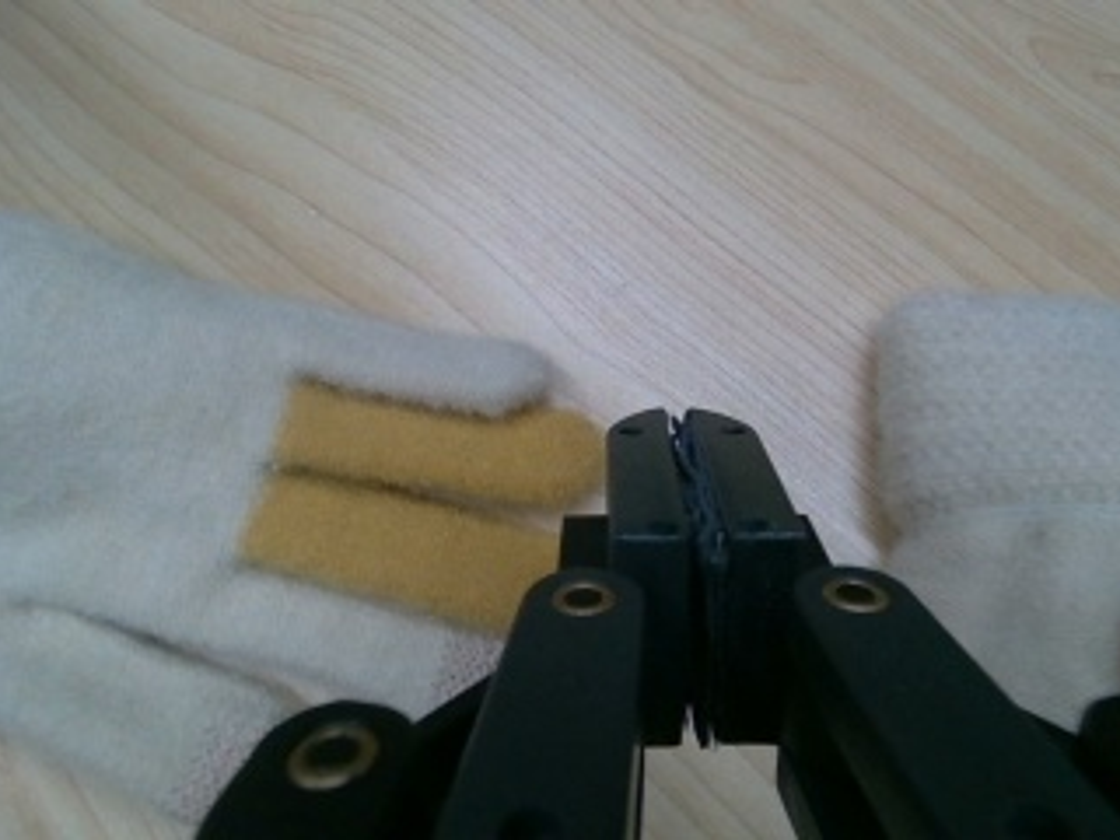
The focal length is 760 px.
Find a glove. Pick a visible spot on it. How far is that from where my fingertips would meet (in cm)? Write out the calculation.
Where the fingertips would meet: pixel (671, 464), depth ≈ 11.2 cm
Glove: pixel (176, 446), depth ≈ 14.4 cm
Ahead = object depth - fingertip depth = 14.4 - 11.2 = 3.2 cm
Right of the fingertips ≈ -9.2 cm
Down from the fingertips ≈ -0.1 cm
Distance = sqrt(ahead^2 + right^2 + down^2) = sqrt(3.2^2 + (-9.2)^2 + (-0.1)^2) = 9.7 cm
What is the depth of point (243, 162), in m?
0.191
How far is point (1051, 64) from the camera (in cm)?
21.1
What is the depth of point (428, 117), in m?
0.198
